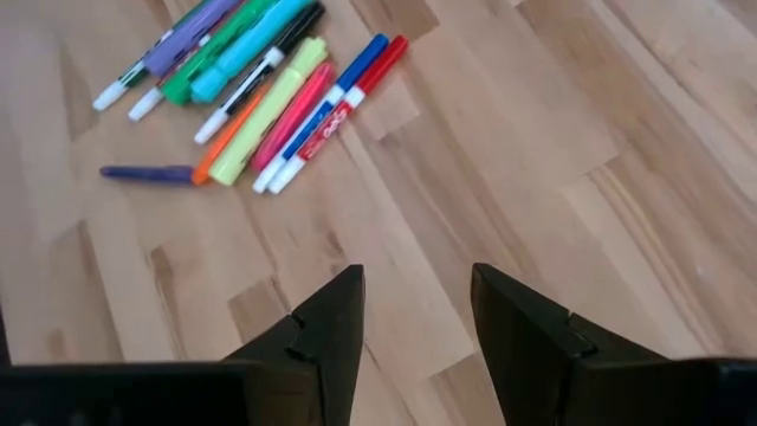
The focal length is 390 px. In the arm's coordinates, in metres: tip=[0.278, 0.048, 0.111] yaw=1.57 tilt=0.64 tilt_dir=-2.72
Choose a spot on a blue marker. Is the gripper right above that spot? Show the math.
Blue marker: at (380, 42)
Where the gripper would land: (463, 289)
Error right in the image ≈ -0.048 m
Error up in the image ≈ 0.167 m
Image right, in the arm's axes = (cos(yaw), sin(yaw)) = (cos(1.57), sin(1.57)) = (0.001, 1.000)
Image up, in the arm's axes = (-sin(yaw), cos(yaw)) = (-1.000, 0.001)
Move = error right × image right + error up × image up = -0.048 × (0.001, 1.000) + 0.167 × (-1.000, 0.001) = (-0.167, -0.048) m
Goal = tip + move = (0.278, 0.048) + (-0.167, -0.048) = (0.111, 0.000) m
Distance to move = √((-0.167)² + (-0.048)²) = 0.174 m
Lined up (within 0.02 m)? 0.174 ≥ 0.02, so no
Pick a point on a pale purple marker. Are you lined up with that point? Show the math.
Pale purple marker: at (172, 49)
Where the gripper would land: (463, 289)
Error right in the image ≈ -0.219 m
Error up in the image ≈ 0.189 m
Image right, in the arm's axes = (cos(yaw), sin(yaw)) = (cos(1.57), sin(1.57)) = (0.001, 1.000)
Image up, in the arm's axes = (-sin(yaw), cos(yaw)) = (-1.000, 0.001)
Move = error right × image right + error up × image up = -0.219 × (0.001, 1.000) + 0.189 × (-1.000, 0.001) = (-0.189, -0.219) m
Goal = tip + move = (0.278, 0.048) + (-0.189, -0.219) = (0.089, -0.171) m
Distance to move = √((-0.189)² + (-0.219)²) = 0.289 m
Lined up (within 0.02 m)? 0.289 ≥ 0.02, so no
